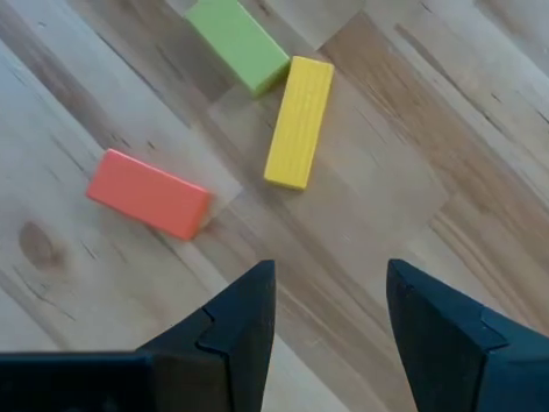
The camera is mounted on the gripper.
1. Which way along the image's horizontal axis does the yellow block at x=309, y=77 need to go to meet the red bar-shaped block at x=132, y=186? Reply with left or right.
left
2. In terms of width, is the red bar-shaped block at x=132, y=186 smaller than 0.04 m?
yep
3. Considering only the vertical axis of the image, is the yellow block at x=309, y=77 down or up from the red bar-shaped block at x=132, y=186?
up
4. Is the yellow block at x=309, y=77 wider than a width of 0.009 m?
yep
